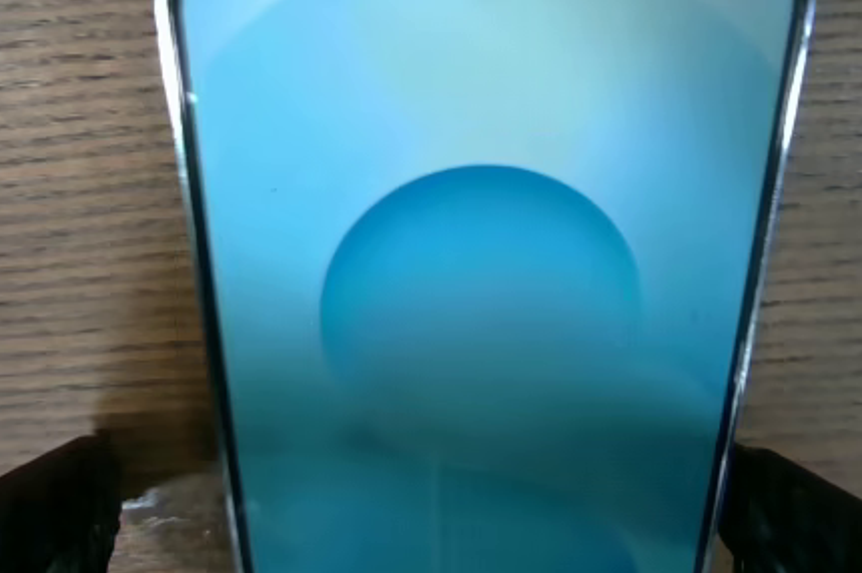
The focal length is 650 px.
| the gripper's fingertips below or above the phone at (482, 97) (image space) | below |
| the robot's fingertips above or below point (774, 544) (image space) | above |
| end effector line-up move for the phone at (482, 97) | 6 mm to the right, 55 mm up |
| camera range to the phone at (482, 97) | 72 mm |
